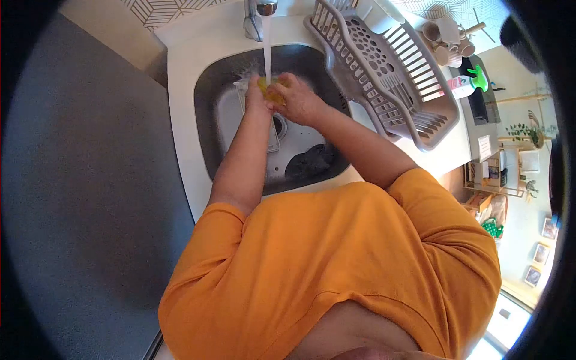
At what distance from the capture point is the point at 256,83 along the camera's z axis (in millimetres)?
403

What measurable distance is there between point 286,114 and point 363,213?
25.4 centimetres

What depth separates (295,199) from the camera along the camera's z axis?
255 mm

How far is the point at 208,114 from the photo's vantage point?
1.822 ft

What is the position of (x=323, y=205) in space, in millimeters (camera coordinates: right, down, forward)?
(53, 32, 233)

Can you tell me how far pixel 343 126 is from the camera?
0.32 meters

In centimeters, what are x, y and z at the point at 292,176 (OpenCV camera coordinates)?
(3.3, -1.4, 61.6)

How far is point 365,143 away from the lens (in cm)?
30.1

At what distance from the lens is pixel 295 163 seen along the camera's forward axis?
0.60 meters

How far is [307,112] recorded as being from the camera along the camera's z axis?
346mm

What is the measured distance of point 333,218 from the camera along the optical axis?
0.697 ft

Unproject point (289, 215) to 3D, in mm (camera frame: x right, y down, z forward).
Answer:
(8, 44, 230)

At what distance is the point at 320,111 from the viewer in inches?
13.36
